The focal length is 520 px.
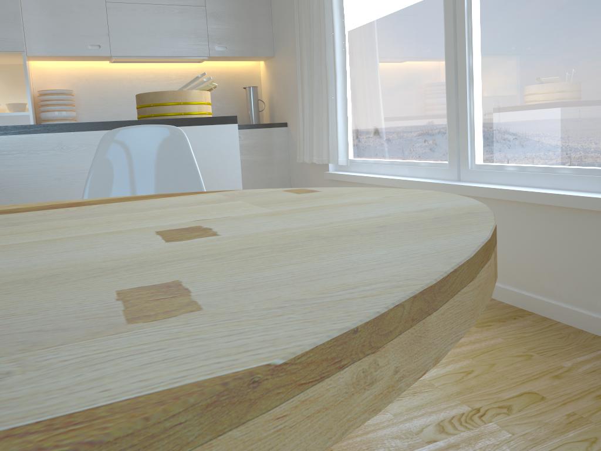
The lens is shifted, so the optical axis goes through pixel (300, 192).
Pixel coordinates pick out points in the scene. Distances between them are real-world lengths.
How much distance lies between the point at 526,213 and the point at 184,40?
318cm

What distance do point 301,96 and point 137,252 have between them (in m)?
3.66

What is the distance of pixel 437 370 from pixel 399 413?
32cm

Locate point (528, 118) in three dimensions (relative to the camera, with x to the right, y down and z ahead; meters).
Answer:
(1.02, -0.33, 2.33)

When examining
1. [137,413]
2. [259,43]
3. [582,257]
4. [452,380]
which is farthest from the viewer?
[259,43]

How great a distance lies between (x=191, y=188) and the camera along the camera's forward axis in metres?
1.60

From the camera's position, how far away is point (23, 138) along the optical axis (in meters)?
2.17

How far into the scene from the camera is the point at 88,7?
159 inches

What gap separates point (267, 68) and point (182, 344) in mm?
4771

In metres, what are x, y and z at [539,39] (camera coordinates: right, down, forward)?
(1.03, -0.66, 2.23)

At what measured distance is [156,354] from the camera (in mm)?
288

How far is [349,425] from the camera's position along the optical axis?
315 millimetres

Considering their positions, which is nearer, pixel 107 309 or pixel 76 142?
pixel 107 309

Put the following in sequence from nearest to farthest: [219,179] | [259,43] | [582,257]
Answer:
1. [582,257]
2. [219,179]
3. [259,43]

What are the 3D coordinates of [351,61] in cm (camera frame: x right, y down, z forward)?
(36, -93, 367)

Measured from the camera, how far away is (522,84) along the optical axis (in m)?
2.34

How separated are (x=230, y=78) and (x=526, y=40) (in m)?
3.16

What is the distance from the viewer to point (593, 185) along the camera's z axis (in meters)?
2.04

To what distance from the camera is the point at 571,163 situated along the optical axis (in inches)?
84.8

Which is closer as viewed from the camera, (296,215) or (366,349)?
(366,349)

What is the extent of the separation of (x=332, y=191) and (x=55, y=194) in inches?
65.0

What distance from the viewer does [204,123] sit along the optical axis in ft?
8.14
